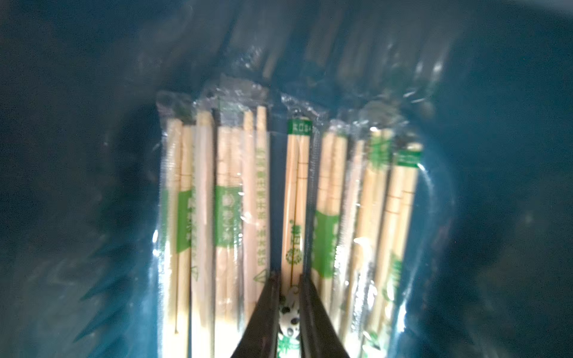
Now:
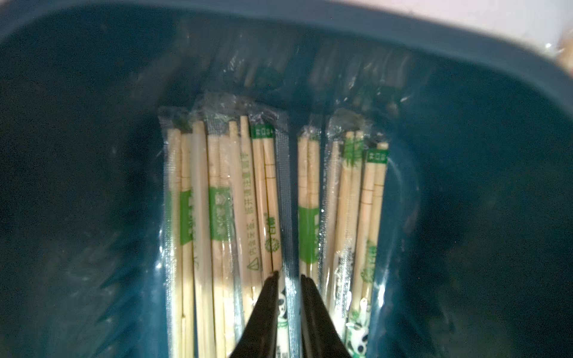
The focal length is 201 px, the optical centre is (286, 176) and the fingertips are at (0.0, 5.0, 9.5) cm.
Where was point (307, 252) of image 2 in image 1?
[321, 264]
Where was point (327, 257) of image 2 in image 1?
[345, 273]
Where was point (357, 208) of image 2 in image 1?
[381, 217]
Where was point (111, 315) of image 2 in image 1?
[94, 329]
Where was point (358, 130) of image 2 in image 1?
[388, 128]
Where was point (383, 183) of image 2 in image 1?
[412, 190]
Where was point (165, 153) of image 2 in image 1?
[163, 146]
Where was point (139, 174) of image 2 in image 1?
[133, 169]
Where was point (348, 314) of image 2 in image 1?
[365, 336]
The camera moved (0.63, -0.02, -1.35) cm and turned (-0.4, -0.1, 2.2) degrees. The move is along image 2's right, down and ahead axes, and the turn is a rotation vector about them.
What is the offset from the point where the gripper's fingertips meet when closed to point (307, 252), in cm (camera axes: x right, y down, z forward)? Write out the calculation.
Same point in image 1: (321, 264)
Lens distortion: small
Without the rotation = (321, 264) rotated by (0.4, 0.1, -2.2) degrees = (325, 261)
Disparity in x = 325 − 307 = 18 px
Pixels from centre = 325 − 286 = 39 px
Depth = (focal length × move right − pixels from centre × move ahead) ÷ disparity = (201 × 0.63 − 39 × (-1.35)) ÷ 18 = (126.63 − (-52.65)) ÷ 18 = 179.28 ÷ 18 = 10.0 cm
Right of the camera ≈ 1.0 cm
Down from the camera ≈ 3.5 cm
From the fingertips = (right, down, depth) − fingertips = (1.0, 3.5, 10.0) − (0.0, 5.0, 9.5) = (1.0, -1.5, 0.5) cm
Would closing now pinch that exact spot? maybe
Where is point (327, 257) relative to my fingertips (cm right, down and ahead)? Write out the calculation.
Same point in image 1: (345, 273)
Lens distortion: small
Without the rotation = (345, 273) rotated by (0.4, 0.1, -2.2) degrees = (349, 269)
Disparity in x = 349 − 327 = 22 px
Pixels from centre = 349 − 286 = 63 px
Depth = (focal length × move right − pixels from centre × move ahead) ÷ disparity = (201 × 0.63 − 63 × (-1.35)) ÷ 22 = (126.63 − (-85.05)) ÷ 22 = 211.68 ÷ 22 = 9.6 cm
Right of the camera ≈ 2.0 cm
Down from the camera ≈ 3.7 cm
From the fingertips = (right, down, depth) − fingertips = (2.0, 3.7, 9.6) − (0.0, 5.0, 9.5) = (2.0, -1.3, 0.1) cm
Would closing now pinch that exact spot? maybe
